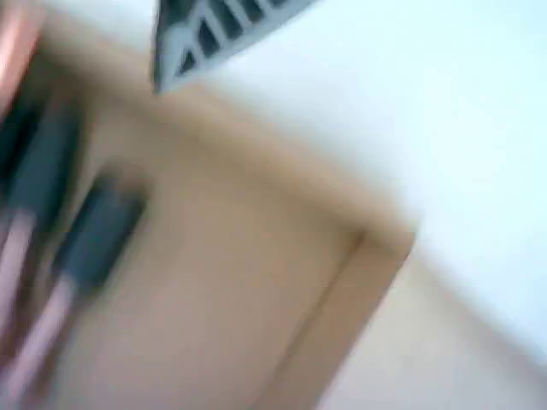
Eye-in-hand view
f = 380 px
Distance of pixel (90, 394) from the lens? 23.9 centimeters.
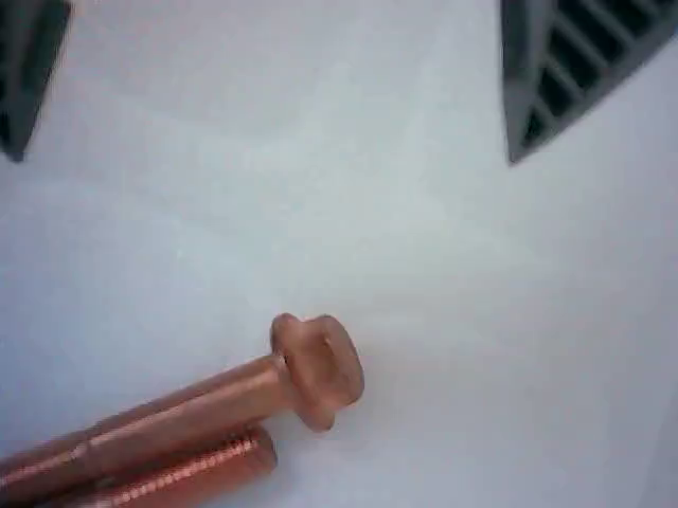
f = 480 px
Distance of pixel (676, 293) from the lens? 17.6 centimeters.
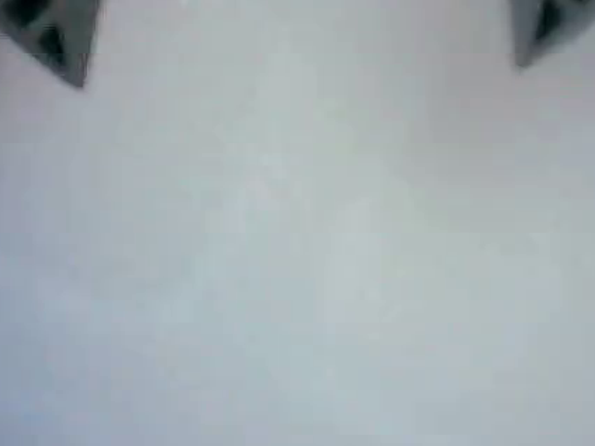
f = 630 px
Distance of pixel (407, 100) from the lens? 17.9 centimeters.
